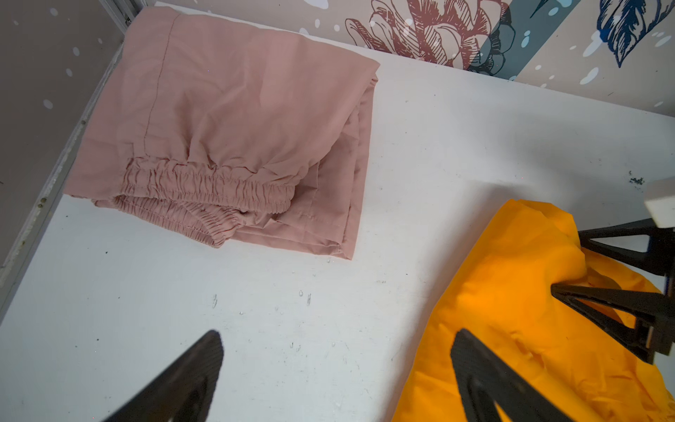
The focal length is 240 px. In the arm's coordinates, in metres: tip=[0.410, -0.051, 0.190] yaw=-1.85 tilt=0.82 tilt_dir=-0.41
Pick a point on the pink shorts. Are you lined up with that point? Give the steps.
Pink shorts: at (237, 109)
Where the gripper would land if it went straight down: (311, 313)
Offset right in the image ≈ -0.093 m
Offset up in the image ≈ 0.211 m
Image right, in the arm's axes = (cos(yaw), sin(yaw)) = (cos(-1.85), sin(-1.85)) = (-0.276, -0.961)
Image up, in the arm's axes = (-sin(yaw), cos(yaw)) = (0.961, -0.276)
Move = offset right × image right + offset up × image up = -0.093 × (-0.276, -0.961) + 0.211 × (0.961, -0.276) = (0.228, 0.031) m
New position = tip + move = (0.410, -0.051) + (0.228, 0.031) = (0.638, -0.020) m
Length of the move = √(0.228² + 0.031²) = 0.230 m
Lined up (within 0.02 m)? 0.230 ≥ 0.02, so no
